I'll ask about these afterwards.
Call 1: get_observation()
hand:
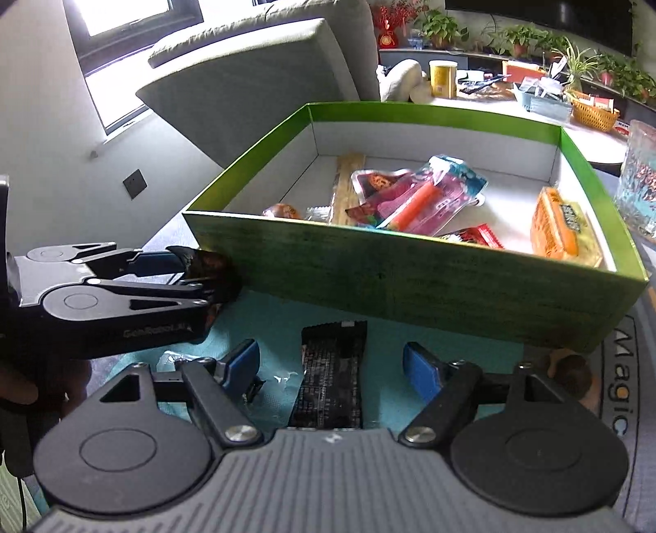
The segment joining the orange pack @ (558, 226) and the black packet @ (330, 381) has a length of 16.6cm.
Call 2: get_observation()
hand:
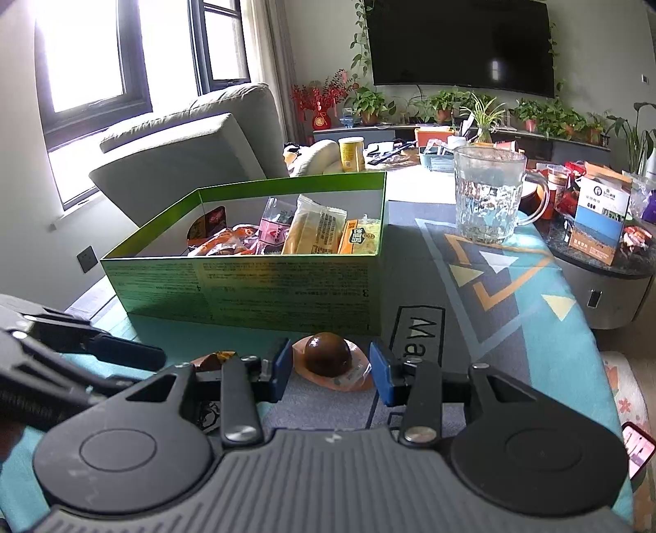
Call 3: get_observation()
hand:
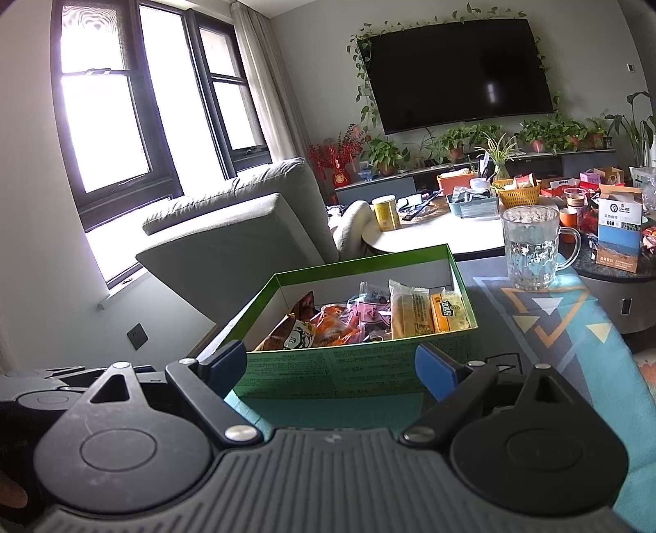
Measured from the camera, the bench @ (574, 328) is 26.0cm away.
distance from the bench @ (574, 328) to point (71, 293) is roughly 134.0cm
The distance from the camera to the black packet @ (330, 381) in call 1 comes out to 14.8cm.
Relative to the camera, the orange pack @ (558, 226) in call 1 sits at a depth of 15.1cm.
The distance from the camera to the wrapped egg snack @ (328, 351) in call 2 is 13.8cm.
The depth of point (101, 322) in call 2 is 27.0cm.
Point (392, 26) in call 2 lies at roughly 182.9cm from the camera.
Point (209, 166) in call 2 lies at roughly 63.2cm from the camera.
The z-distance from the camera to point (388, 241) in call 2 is 34.7cm.
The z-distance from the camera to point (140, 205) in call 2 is 79.6cm.
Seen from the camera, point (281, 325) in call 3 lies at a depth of 33.1cm.
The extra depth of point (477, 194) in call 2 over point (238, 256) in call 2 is 9.0cm.
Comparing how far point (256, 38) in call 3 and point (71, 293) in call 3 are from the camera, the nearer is point (71, 293) in call 3.
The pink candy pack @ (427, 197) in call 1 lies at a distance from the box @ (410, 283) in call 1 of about 10.9cm.
